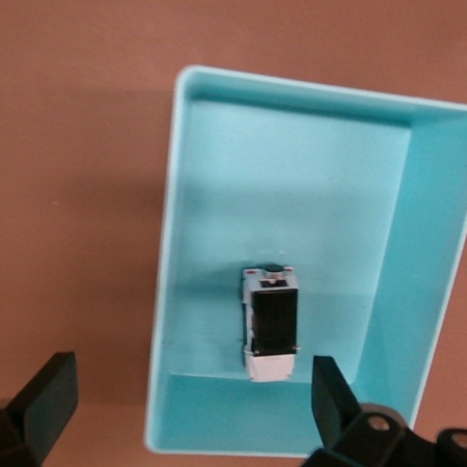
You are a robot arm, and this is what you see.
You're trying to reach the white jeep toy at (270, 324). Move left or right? That's right.
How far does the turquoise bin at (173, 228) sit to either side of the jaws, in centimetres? Just about 3.0 cm left.
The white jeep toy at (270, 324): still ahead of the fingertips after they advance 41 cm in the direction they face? No.
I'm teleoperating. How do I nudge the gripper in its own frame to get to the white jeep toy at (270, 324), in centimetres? It's 5.6 cm right, 6.4 cm down and 20.9 cm forward.
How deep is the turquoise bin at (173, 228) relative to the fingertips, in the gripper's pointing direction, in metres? 0.176 m from the fingertips.
